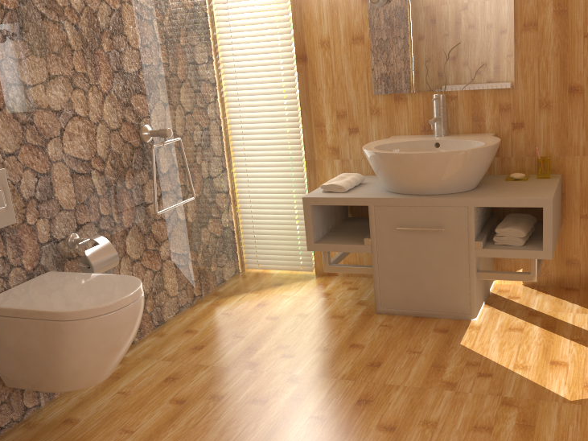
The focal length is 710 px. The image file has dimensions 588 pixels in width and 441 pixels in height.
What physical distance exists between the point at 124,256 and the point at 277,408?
1060 millimetres

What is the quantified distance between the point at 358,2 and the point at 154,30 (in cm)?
99

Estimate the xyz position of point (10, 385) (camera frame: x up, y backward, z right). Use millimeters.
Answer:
(-588, -2583, -1008)

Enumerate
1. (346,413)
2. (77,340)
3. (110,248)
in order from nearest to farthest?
(77,340), (346,413), (110,248)

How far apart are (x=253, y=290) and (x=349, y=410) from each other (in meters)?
1.44

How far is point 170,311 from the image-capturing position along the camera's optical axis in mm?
3527

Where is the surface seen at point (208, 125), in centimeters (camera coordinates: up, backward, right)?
(50, -383, -45)

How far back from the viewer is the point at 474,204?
3046mm

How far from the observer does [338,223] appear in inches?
146

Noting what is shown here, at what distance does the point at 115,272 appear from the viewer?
315 centimetres

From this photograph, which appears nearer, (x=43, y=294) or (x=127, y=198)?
(x=43, y=294)

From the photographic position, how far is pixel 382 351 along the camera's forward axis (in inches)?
117

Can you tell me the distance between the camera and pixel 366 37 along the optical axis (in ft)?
11.7

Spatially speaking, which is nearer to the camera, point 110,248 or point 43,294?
point 43,294

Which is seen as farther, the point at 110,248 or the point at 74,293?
the point at 110,248

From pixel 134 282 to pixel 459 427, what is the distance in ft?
4.03

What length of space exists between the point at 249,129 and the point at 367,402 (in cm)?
190

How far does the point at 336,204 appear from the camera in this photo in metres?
3.32

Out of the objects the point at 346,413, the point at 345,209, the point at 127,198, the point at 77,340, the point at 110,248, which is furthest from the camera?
the point at 345,209

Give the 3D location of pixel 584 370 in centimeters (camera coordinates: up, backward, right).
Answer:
(-57, -262, 110)

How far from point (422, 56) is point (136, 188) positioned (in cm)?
150

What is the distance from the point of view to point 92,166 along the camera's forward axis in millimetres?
3017

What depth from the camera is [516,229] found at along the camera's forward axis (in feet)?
10.1
